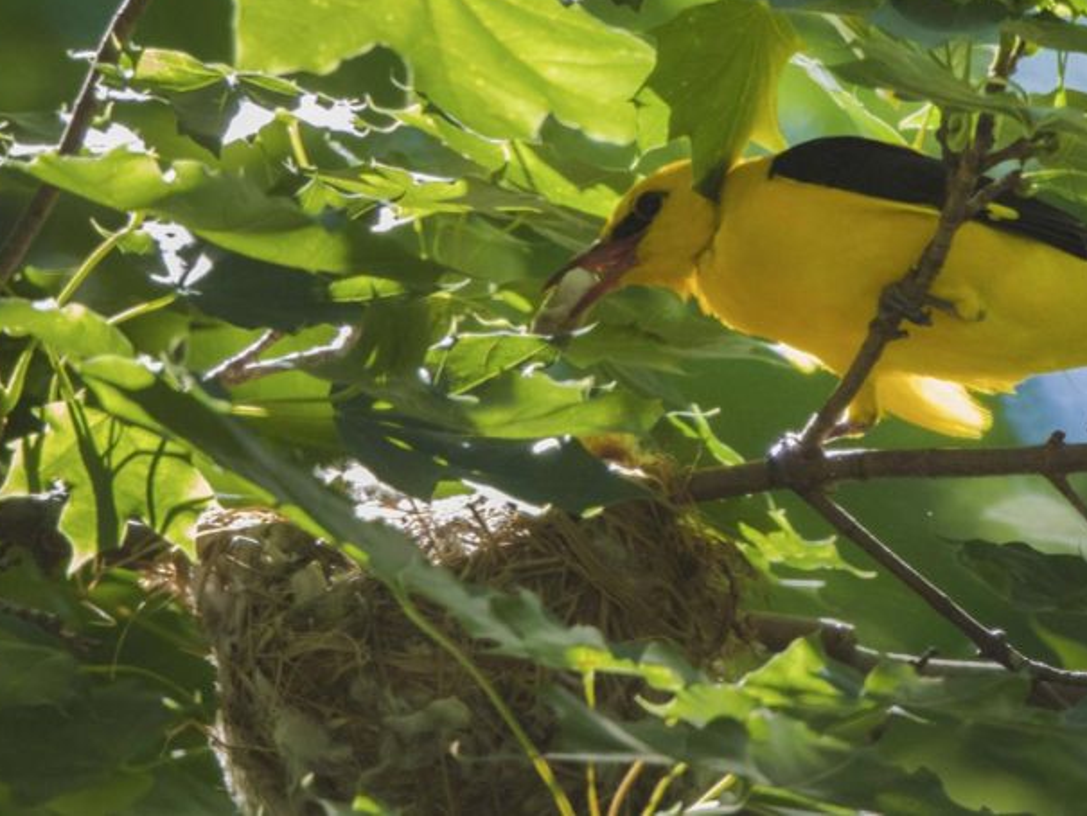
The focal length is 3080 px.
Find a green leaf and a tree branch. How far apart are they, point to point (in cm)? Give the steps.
Green leaf: pixel (430, 26), depth: about 80.6 cm
Tree branch: pixel (927, 265), depth: about 84.5 cm
Offset in the image plane: about 14.7 cm
Depth offset = 84.5 - 80.6 = 3.9 cm
Distance = sqrt(offset in the image plane^2 + depth offset^2) = sqrt(14.7^2 + 3.9^2) = 15.2 cm
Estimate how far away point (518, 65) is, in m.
0.814
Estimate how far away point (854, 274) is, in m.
0.933
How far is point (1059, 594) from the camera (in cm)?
75.9
